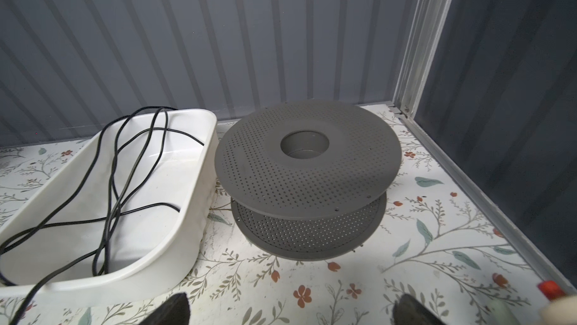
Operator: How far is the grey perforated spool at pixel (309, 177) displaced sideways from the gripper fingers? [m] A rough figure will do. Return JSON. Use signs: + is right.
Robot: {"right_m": 0.02}
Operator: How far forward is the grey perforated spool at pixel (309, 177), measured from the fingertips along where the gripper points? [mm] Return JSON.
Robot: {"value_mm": 126}
